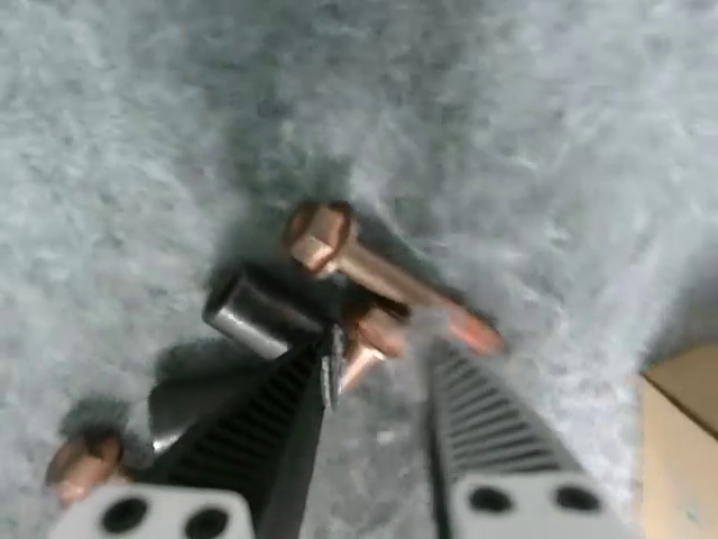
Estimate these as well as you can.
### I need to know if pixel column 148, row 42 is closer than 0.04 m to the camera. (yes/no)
no

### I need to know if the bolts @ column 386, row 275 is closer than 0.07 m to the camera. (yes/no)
no

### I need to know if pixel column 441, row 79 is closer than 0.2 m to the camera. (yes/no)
yes

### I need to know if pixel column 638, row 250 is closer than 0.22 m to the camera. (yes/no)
yes

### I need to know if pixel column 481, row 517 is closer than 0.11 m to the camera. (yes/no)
yes

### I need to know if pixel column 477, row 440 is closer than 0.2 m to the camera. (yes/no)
yes

